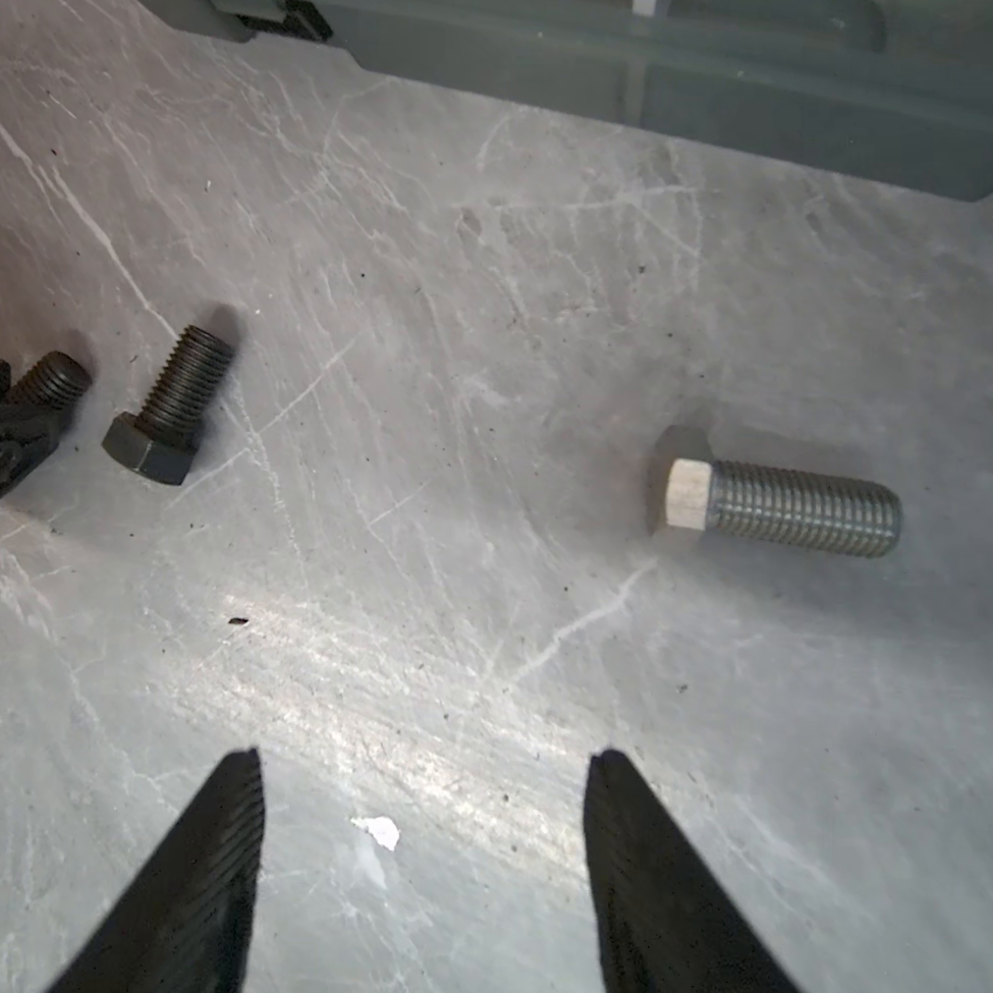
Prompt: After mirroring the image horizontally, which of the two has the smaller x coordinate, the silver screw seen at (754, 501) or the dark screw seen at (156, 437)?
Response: the silver screw

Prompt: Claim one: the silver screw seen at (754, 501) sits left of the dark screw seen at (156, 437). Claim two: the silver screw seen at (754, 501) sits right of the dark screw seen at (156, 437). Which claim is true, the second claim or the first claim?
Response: the second claim

